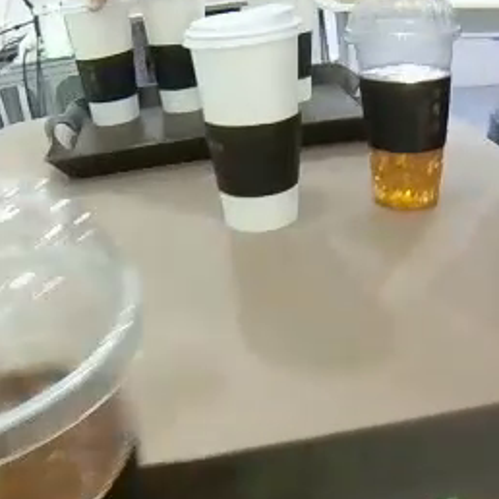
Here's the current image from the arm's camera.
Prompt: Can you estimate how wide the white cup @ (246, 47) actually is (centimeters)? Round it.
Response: About 7 cm across.

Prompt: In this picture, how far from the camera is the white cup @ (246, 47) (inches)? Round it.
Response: Its depth is about 18 in.

